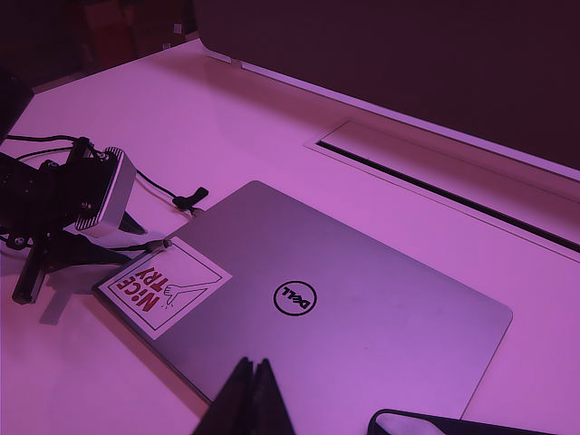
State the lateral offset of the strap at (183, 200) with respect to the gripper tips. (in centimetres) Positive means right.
-13.7
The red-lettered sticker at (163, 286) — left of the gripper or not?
Yes
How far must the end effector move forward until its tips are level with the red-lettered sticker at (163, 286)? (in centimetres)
23.7
